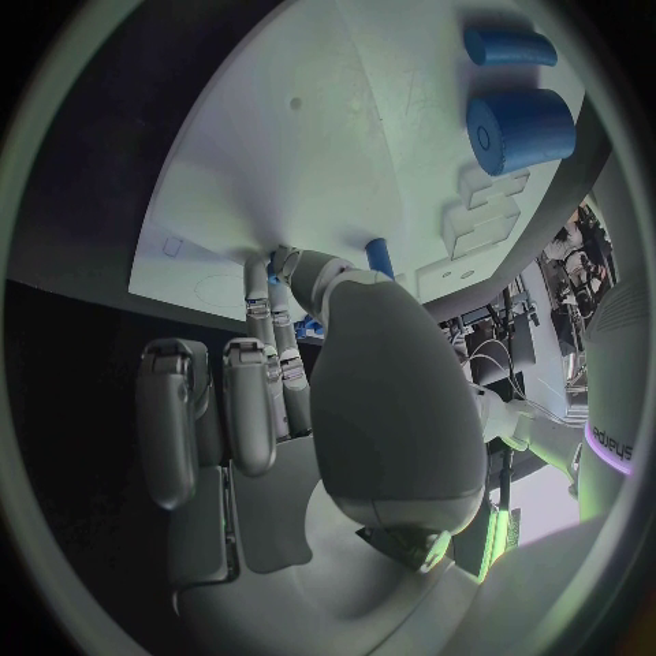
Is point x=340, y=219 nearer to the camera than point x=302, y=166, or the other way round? Going with point x=302, y=166.
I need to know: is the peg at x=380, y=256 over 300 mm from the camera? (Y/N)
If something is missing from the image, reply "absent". N
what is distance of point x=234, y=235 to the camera 103 mm from the camera.
